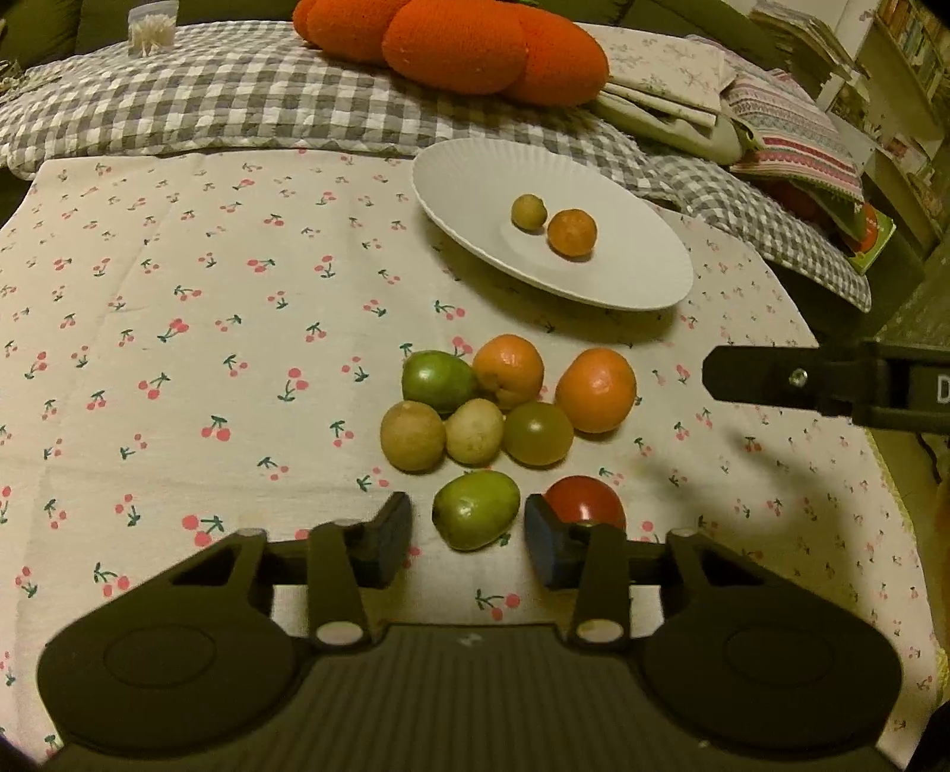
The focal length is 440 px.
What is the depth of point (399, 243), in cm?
27.4
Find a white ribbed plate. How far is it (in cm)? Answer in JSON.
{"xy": [466, 183], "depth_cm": 30.8}
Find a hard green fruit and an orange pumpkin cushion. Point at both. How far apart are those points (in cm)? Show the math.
Hard green fruit: pixel (476, 508), depth ≈ 14.9 cm
Orange pumpkin cushion: pixel (463, 46), depth ≈ 29.2 cm
Difference in the image plane ≈ 34.1 cm
Depth difference = 29.2 − 14.9 = 14.3 cm
Distance = √(difference in the image plane² + depth difference²) = √(34.1² + 14.3²) = 37.0 cm
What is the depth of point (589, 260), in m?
0.32
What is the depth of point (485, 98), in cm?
37.4
